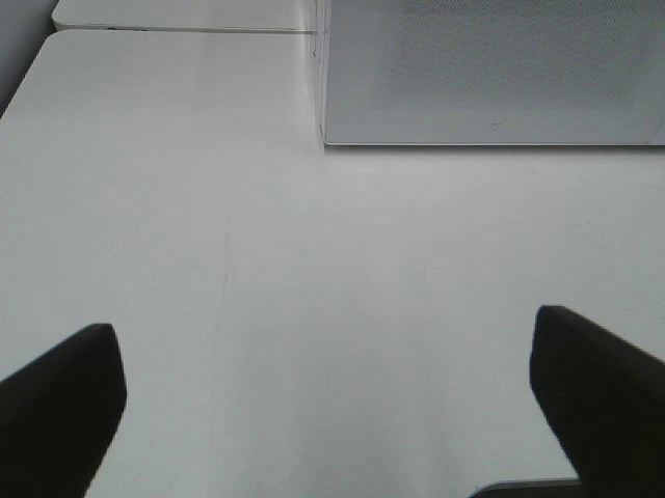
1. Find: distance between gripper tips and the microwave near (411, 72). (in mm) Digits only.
386
